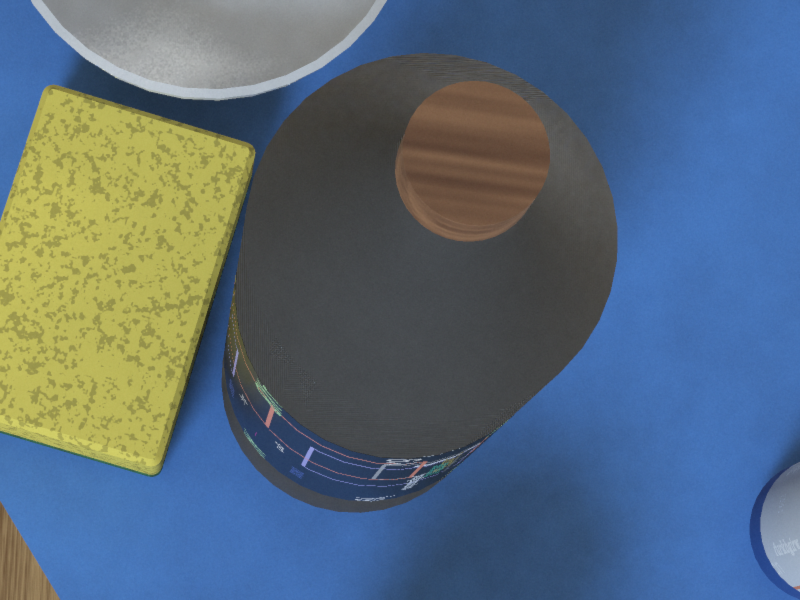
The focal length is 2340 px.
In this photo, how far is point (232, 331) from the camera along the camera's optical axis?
0.653 m

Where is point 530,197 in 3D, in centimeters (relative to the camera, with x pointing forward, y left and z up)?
(47.2, -2.6, 2.1)

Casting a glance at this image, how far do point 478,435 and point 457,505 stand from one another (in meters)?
0.174

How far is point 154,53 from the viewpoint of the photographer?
0.777m

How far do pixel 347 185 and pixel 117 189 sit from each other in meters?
0.250

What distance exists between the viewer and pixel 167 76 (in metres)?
0.765

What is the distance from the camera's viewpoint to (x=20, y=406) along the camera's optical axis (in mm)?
730

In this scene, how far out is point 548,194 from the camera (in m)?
0.507

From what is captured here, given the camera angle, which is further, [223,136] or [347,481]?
[223,136]

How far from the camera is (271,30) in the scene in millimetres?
788

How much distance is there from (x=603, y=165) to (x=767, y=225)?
60 mm

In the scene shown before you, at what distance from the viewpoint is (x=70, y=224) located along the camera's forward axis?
742 mm

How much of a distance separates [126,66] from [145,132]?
2.5 centimetres

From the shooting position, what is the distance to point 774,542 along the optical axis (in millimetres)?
751

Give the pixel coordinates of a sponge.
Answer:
(111, 274)

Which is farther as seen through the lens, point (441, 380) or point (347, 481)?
point (347, 481)

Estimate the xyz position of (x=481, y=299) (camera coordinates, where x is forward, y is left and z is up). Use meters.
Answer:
(0.508, -0.018, 0.000)

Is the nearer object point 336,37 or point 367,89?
point 367,89
